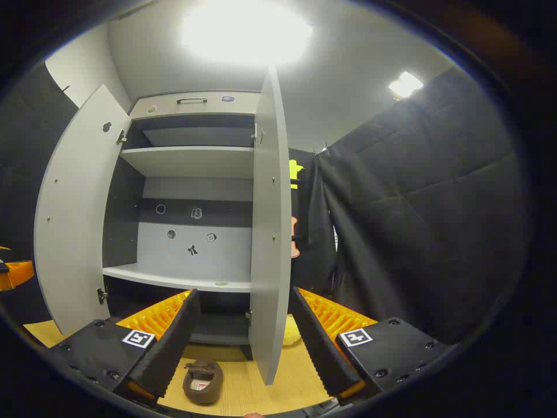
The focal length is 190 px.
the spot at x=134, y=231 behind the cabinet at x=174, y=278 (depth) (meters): 0.147
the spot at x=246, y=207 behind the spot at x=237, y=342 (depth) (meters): 0.397
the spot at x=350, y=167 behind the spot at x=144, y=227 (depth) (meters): 0.497
